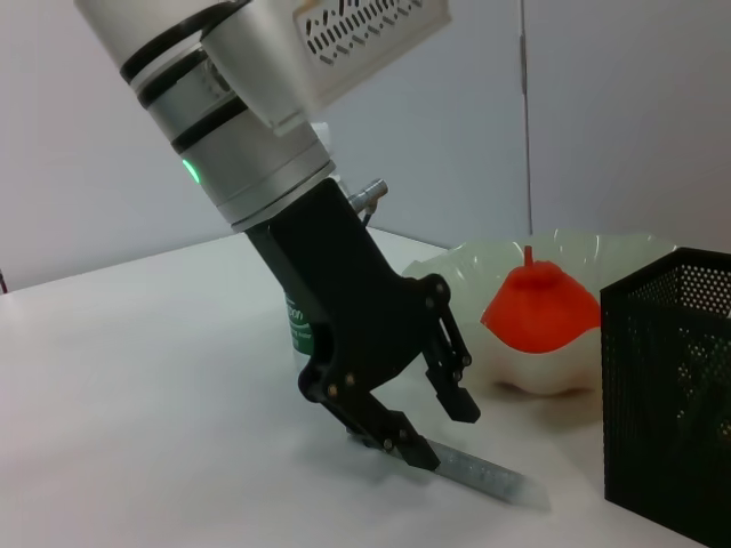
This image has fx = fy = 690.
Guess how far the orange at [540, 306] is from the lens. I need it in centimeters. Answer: 43.5cm
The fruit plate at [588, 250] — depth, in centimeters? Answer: 55.2cm
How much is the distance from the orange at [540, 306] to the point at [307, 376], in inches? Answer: 7.3in
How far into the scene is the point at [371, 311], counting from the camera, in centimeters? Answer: 30.1cm
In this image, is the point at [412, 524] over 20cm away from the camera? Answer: yes
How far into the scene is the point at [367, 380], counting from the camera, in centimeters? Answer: 30.5cm
